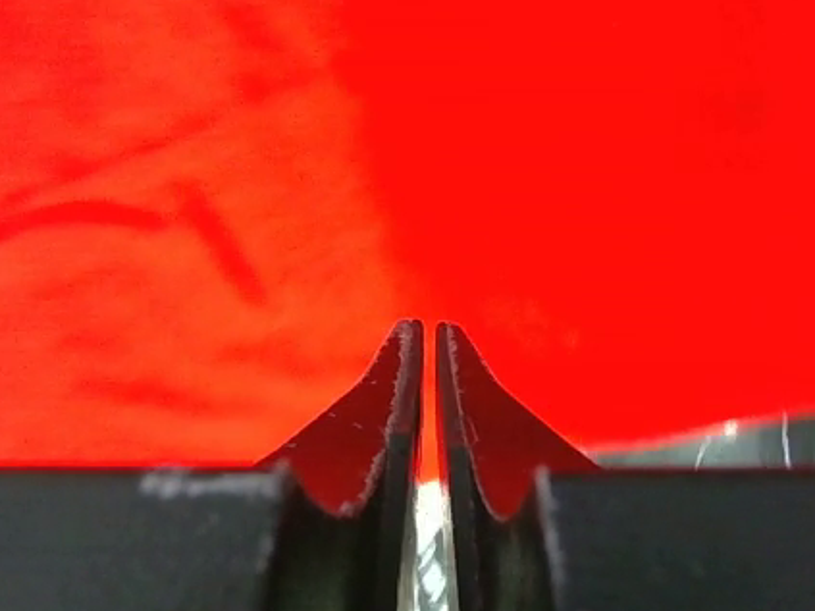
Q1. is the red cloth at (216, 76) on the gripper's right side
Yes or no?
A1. no

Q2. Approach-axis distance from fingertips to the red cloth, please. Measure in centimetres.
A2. 7.3 cm along the approach axis.

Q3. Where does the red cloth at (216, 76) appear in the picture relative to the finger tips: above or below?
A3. The red cloth at (216, 76) appears above the finger tips in the picture.

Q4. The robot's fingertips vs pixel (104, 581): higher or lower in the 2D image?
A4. The robot's fingertips are higher in the 2D image.

